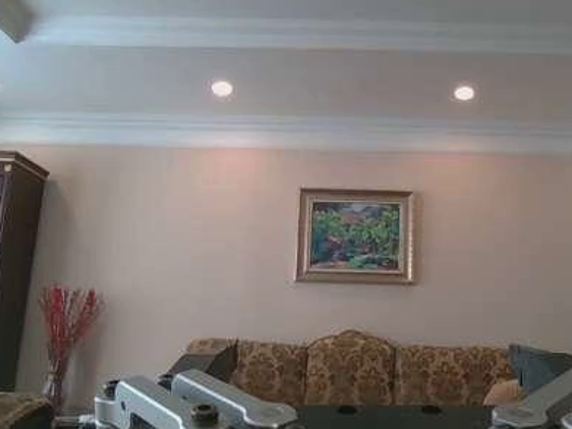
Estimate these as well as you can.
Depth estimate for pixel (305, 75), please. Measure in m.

about 3.447 m

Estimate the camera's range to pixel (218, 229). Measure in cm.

about 392.2 cm

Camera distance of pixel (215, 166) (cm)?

about 404.3 cm

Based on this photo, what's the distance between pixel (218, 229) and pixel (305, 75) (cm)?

about 118.8 cm

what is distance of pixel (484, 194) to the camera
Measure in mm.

about 3793 mm

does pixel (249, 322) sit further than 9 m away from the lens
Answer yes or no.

no

